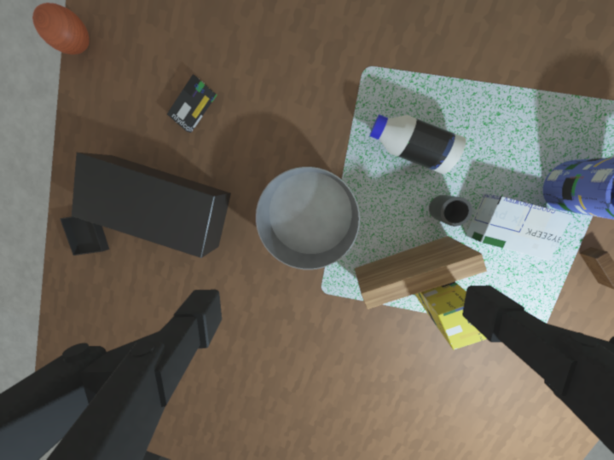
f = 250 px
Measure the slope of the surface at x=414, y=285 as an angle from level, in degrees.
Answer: 0°
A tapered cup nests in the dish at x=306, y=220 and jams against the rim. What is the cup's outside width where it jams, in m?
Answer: 0.14 meters
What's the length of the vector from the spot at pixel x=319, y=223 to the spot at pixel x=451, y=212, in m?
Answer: 0.20 meters
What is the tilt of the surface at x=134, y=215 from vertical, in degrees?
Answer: 90°
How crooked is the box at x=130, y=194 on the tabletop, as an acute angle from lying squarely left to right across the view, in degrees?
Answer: 17°
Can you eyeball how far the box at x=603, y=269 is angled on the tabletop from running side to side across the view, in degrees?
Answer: 52°
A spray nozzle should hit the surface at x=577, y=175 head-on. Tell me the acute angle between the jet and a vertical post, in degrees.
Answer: 89°
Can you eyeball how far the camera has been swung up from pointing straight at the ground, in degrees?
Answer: 14°
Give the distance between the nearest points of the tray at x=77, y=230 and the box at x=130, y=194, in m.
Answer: 0.02 meters
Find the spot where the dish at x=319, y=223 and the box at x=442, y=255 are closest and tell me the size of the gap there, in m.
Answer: 0.04 meters
